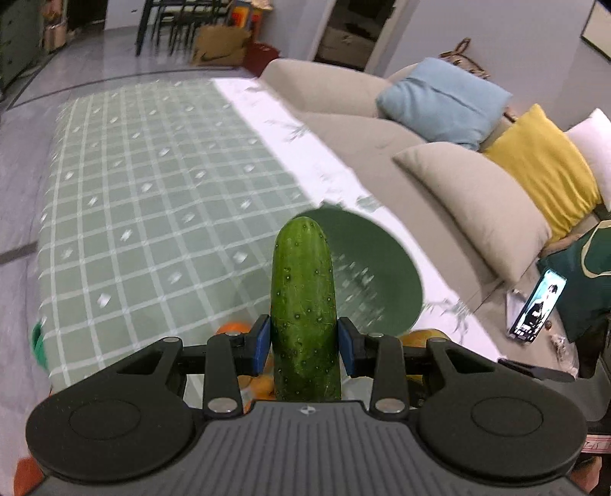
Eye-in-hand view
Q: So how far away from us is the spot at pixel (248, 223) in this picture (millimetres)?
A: Somewhere near 431 mm.
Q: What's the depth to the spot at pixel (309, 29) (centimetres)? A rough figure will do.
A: Its depth is about 185 cm.
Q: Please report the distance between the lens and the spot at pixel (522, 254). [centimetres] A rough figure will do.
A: Depth: 52 cm.
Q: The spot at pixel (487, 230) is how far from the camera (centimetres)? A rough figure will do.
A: Looks like 54 cm.
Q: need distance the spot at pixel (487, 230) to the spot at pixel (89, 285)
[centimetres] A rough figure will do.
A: About 73 cm.
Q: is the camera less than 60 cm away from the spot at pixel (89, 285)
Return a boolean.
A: true
